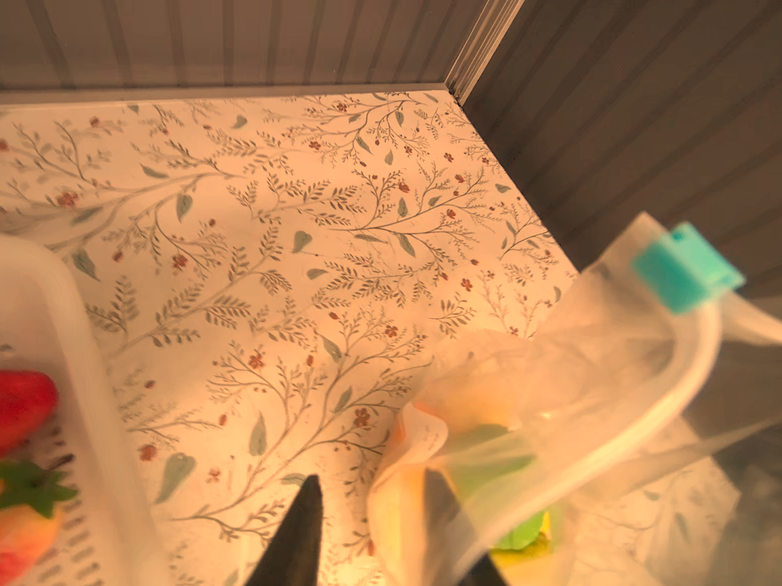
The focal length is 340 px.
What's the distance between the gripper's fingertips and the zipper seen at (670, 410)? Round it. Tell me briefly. Estimated at 3 inches.
